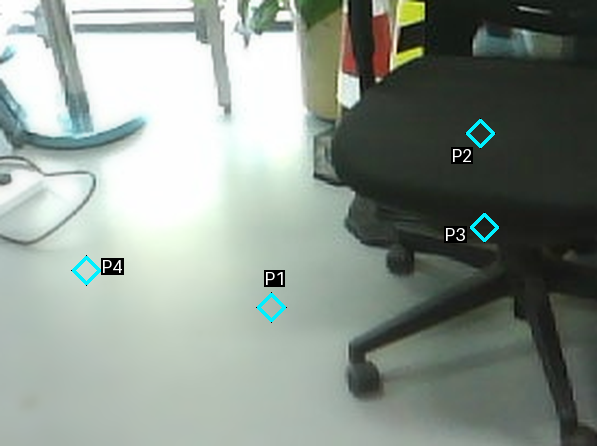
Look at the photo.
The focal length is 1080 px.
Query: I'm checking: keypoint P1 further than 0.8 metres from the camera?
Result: yes
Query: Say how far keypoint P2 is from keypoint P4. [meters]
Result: Estimated: 0.93 metres.
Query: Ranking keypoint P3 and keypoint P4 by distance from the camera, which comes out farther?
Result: My answer is keypoint P4.
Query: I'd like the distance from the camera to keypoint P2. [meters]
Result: Keypoint P2 sits about 1.47 metres away.
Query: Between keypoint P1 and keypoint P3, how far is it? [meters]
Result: They're about 0.65 metres apart.
